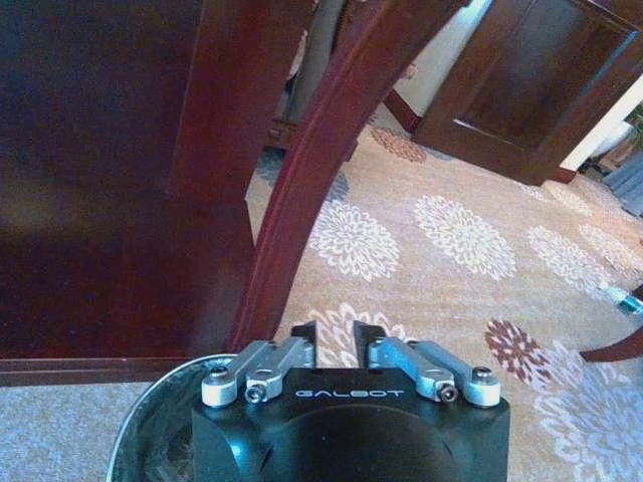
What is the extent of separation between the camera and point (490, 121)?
1.81 metres

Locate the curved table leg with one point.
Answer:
(322,162)

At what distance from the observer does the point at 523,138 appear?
6.114 ft
